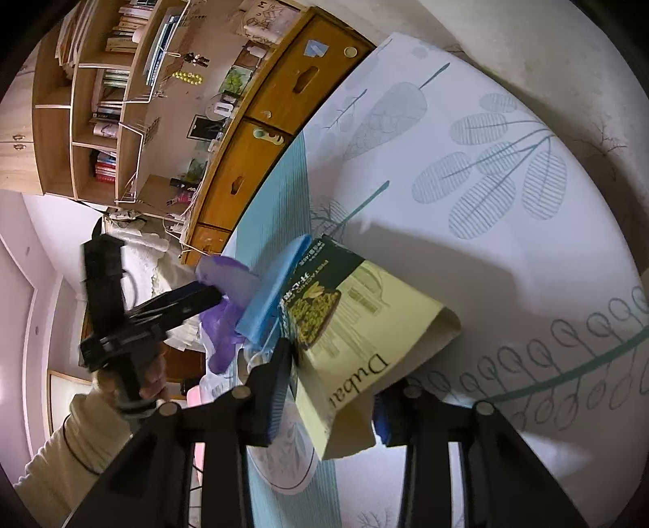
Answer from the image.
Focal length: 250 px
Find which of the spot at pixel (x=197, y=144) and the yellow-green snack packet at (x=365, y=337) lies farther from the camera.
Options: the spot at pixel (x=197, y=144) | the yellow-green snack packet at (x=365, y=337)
the spot at pixel (x=197, y=144)
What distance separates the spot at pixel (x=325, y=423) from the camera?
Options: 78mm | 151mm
78mm
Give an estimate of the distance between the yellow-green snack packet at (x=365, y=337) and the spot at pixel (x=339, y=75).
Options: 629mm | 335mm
629mm
